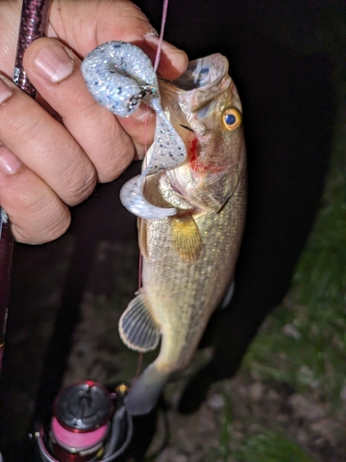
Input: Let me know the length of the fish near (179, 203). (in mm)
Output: 152 mm
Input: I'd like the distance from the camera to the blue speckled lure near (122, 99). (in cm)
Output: 15.4 cm
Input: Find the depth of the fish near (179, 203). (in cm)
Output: 21.7 cm
